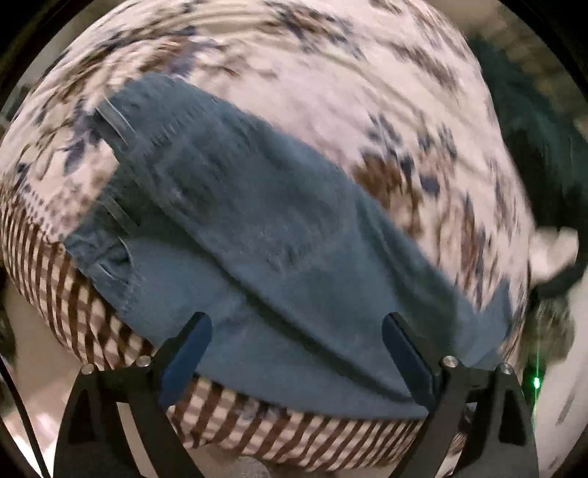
The z-distance from the camera to pixel (x=386, y=183) is 27.7 cm.
Of the two, pixel (x=427, y=184) and pixel (x=232, y=288), the farther is pixel (x=427, y=184).
Measured from the camera, pixel (x=229, y=348) is 21.2 cm away.
The estimated depth of pixel (x=415, y=146) from the camera is 29.6 cm.
